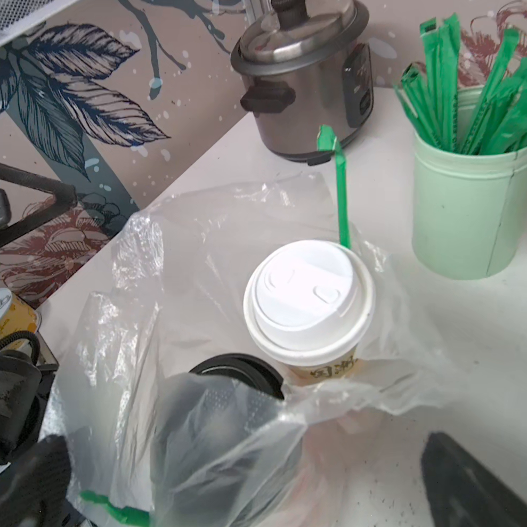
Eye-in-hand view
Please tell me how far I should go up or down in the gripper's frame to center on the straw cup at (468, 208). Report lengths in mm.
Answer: down by 30 mm
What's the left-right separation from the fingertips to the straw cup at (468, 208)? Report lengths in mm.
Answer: right by 203 mm
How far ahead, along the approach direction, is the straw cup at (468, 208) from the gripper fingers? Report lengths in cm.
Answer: about 25.0 cm
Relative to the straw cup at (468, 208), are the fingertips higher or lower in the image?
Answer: lower
